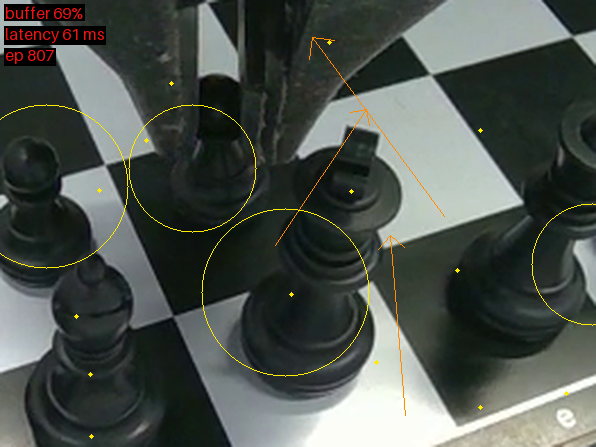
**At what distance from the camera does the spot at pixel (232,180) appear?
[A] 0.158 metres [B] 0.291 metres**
[A]

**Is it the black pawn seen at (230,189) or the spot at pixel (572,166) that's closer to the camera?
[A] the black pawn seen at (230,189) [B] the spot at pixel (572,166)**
[B]

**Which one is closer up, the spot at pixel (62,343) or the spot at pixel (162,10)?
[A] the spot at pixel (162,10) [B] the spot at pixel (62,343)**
[A]

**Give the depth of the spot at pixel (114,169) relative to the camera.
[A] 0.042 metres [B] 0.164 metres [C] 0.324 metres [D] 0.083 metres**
[B]

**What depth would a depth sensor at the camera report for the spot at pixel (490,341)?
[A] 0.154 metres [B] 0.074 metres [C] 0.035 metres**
[A]

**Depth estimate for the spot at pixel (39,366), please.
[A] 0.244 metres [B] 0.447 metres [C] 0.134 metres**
[C]

